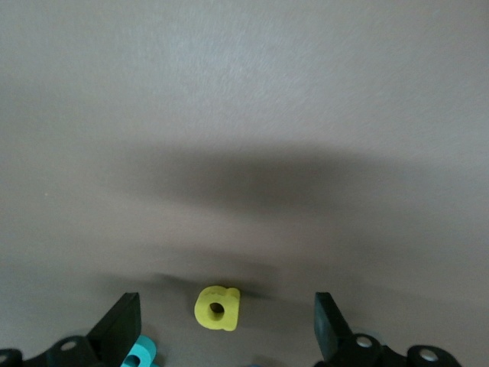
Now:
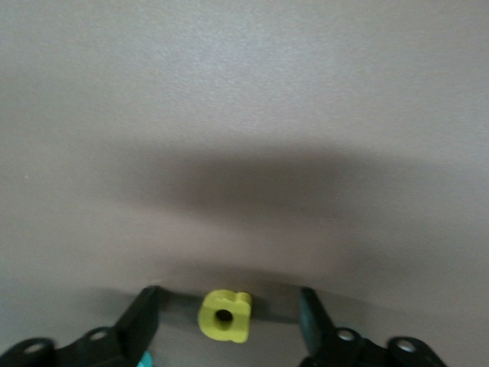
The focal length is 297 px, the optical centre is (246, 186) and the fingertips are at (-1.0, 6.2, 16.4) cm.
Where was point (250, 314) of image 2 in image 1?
[240, 305]
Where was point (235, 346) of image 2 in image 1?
[227, 334]
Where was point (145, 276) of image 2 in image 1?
[146, 263]
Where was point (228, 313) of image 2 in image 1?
[220, 306]
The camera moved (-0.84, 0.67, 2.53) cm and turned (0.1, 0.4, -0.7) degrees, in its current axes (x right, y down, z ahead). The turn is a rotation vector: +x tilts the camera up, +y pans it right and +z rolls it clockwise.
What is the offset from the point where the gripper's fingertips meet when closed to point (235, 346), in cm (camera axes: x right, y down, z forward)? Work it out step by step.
In image 1: (227, 334)
Lens distortion: small
Without the rotation = (227, 334) rotated by (-0.1, -0.4, 0.7) degrees = (223, 334)
Disparity in x = 223 − 235 = -12 px
Pixels from centre = 223 − 246 = -23 px
Depth = (focal length × move right − pixels from centre × move ahead) ÷ disparity = (297 × (-0.84) − (-23) × 2.53) ÷ (-12) = (-249.48 − (-58.19)) ÷ (-12) = -191.29 ÷ (-12) = 15.9 cm
Right of the camera = (x − centre x) × depth ÷ focal length = (235 − 246) × 15.9 ÷ 297 = -0.6 cm
Down from the camera = (y − centre y) × depth ÷ focal length = (346 − 186) × 15.9 ÷ 297 = 8.6 cm
From the fingertips = (right, down, depth) − fingertips = (-0.6, 8.6, 15.9) − (-1.0, 6.2, 16.4) = (0.4, 2.4, -0.5) cm
Between the fingers? no
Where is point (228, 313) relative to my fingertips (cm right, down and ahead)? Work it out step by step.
In image 1: (220, 306)
Lens distortion: small
Without the rotation = (220, 306) rotated by (-0.1, -0.4, 0.7) degrees = (216, 306)
Disparity in x = 216 − 228 = -12 px
Pixels from centre = 216 − 246 = -30 px
Depth = (focal length × move right − pixels from centre × move ahead) ÷ disparity = (297 × (-0.84) − (-30) × 2.53) ÷ (-12) = (-249.48 − (-75.9)) ÷ (-12) = -173.58 ÷ (-12) = 14.5 cm
Right of the camera = (x − centre x) × depth ÷ focal length = (228 − 246) × 14.5 ÷ 297 = -0.9 cm
Down from the camera = (y − centre y) × depth ÷ focal length = (313 − 186) × 14.5 ÷ 297 = 6.2 cm
From the fingertips = (right, down, depth) − fingertips = (-0.9, 6.2, 14.5) − (-1.0, 6.2, 16.4) = (0.1, 0.0, -1.9) cm
Between the fingers? yes
